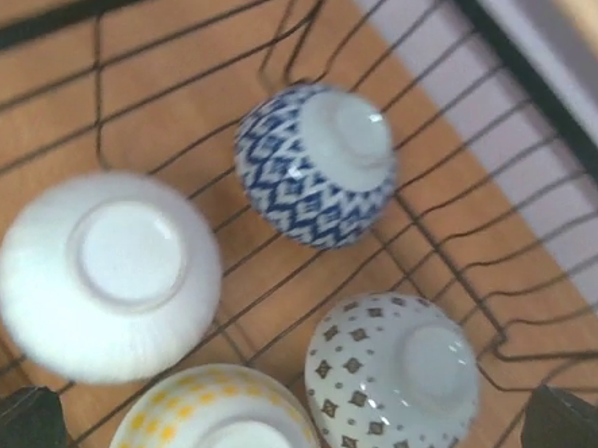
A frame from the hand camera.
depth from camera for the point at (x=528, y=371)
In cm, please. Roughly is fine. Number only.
42
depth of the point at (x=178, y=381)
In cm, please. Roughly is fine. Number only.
29
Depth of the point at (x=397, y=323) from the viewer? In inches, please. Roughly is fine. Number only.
12
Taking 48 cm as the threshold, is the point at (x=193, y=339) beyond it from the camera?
no
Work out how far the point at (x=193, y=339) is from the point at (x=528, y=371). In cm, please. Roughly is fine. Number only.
28
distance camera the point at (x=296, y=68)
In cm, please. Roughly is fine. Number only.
43
